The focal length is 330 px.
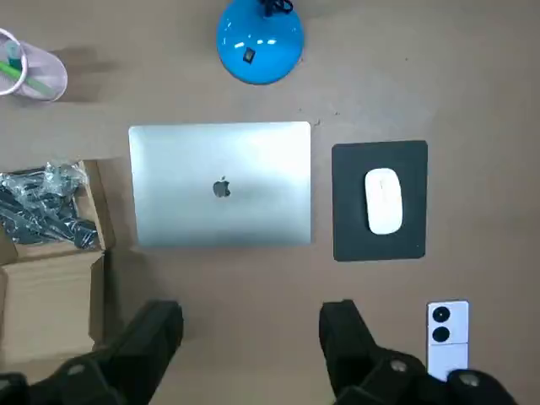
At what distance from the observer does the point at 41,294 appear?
545 mm

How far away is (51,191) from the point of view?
50.5 centimetres

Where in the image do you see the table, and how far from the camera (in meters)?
(481, 93), 0.538 meters

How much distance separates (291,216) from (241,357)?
28.8 centimetres

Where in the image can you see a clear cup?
[34, 76]

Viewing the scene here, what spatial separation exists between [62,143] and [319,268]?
500 mm

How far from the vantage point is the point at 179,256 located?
58.7cm

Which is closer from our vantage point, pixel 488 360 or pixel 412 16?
pixel 412 16

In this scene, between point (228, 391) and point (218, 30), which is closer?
point (218, 30)

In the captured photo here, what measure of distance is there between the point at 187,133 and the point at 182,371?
447 mm

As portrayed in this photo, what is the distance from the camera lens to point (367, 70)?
53.5 centimetres

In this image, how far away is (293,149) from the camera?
0.551 meters

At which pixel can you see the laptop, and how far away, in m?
[221, 186], 0.563 m

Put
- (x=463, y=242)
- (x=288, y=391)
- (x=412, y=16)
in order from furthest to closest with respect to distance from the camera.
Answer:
(x=288, y=391), (x=463, y=242), (x=412, y=16)

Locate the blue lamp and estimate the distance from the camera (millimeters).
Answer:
(260,35), 522 millimeters

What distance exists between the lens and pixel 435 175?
560 millimetres

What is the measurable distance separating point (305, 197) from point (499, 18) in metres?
0.423

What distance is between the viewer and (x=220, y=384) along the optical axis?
0.625 meters

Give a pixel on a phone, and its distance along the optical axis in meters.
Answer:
(446, 336), 0.602 meters

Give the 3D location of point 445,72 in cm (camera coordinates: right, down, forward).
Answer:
(28.6, -22.1, 53.3)

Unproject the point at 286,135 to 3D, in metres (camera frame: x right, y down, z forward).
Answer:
(0.023, -0.118, 0.547)

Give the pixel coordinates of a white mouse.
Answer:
(381, 201)

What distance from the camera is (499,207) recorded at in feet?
1.859
